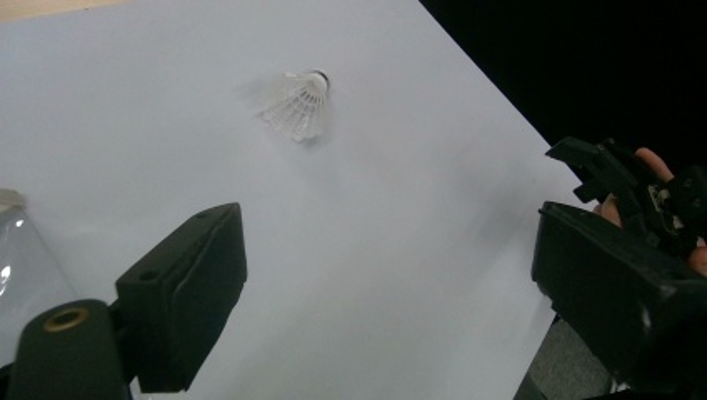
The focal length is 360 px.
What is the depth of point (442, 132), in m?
0.43
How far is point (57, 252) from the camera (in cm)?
23.0
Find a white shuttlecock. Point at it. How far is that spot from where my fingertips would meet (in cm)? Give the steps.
Where the fingertips would meet: at (384, 224), depth: about 11.4 cm
White shuttlecock: at (295, 97), depth: about 36.1 cm
Ahead = object depth - fingertip depth = 36.1 - 11.4 = 24.7 cm
Right of the fingertips: about -6.8 cm
Down from the fingertips: about -11.0 cm
Distance = sqrt(ahead^2 + right^2 + down^2) = sqrt(24.7^2 + (-6.8)^2 + (-11.0)^2) = 27.9 cm
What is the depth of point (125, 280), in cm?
6.3
